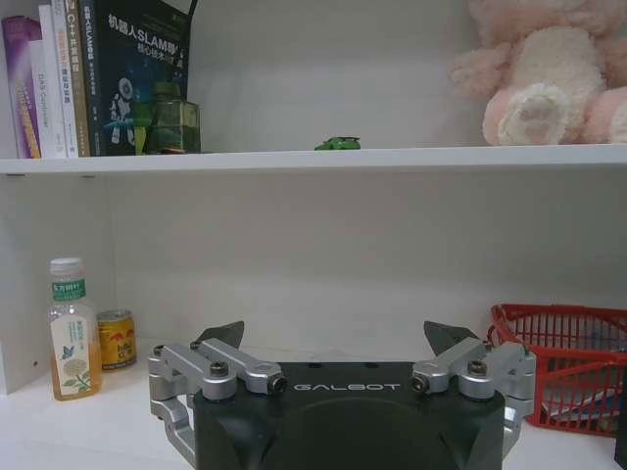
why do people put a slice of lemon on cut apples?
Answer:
the lemon juice helps stop the apple from turning brown.
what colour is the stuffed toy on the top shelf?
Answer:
it's pale pink with some cream-white fur.
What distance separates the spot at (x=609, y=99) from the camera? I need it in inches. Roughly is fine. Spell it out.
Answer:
sixteen inches
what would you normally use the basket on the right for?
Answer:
carrying or storing things
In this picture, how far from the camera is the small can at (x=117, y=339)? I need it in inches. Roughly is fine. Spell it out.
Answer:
twenty-five inches
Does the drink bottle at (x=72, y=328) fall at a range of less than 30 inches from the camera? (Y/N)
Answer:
Y
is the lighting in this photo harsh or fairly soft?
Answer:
fairly soft and even, a bit dim
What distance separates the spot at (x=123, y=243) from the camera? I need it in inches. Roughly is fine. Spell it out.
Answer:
thirty inches
